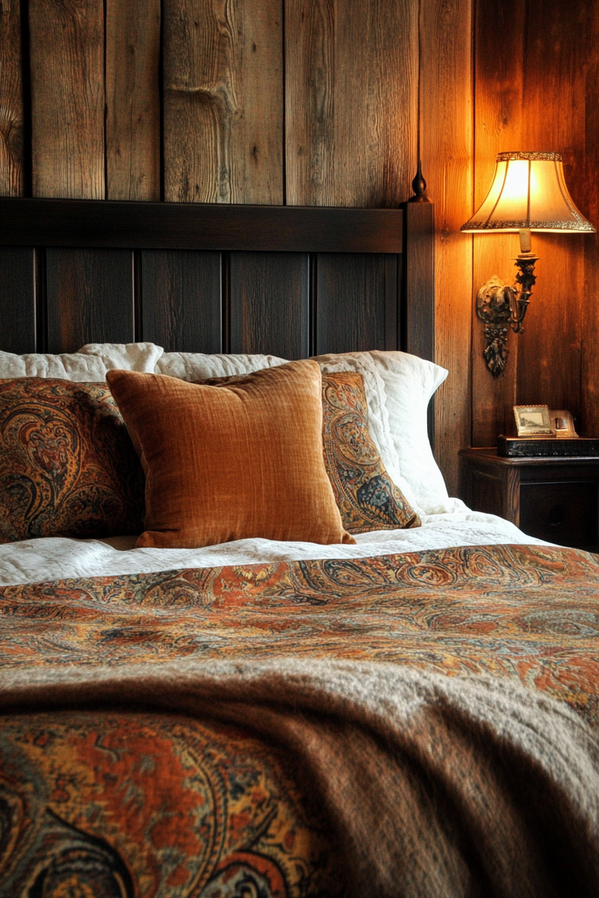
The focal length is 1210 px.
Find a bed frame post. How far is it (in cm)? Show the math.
Position in the image: (420, 284)
Edges: (415, 197), (433, 450)
Span in pixels = sqrt((433 - 415)**2 + (450 - 197)**2) = 254 px
Real span ~ 70.3 cm
Depth = focal length * real span / span in pixels = 1210 * 70.3 / 254 = 334.9 cm
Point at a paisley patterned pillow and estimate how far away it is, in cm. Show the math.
Position in the image: (358, 461)
Edges: (329, 375), (380, 529)
Span in pixels = sqrt((380 - 329)**2 + (529 - 375)**2) = 162 px
Real span ~ 36.4 cm
Depth = focal length * real span / span in pixels = 1210 * 36.4 / 162 = 271.9 cm
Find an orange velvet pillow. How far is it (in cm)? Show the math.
Position in the image: (232, 456)
Edges: (126, 422), (332, 490)
Span in pixels = sqrt((332 - 126)**2 + (490 - 422)**2) = 217 px
Real span ~ 45.4 cm
Depth = focal length * real span / span in pixels = 1210 * 45.4 / 217 = 253.2 cm
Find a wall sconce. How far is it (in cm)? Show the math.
Position in the image: (520, 212)
Edges: (491, 373), (540, 153)
Span in pixels = sqrt((540 - 491)**2 + (373 - 153)**2) = 225 px
Real span ~ 61.1 cm
Depth = focal length * real span / span in pixels = 1210 * 61.1 / 225 = 328.6 cm
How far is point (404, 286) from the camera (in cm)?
335.9
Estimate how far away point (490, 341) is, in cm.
347.8
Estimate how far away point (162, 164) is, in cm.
326.1
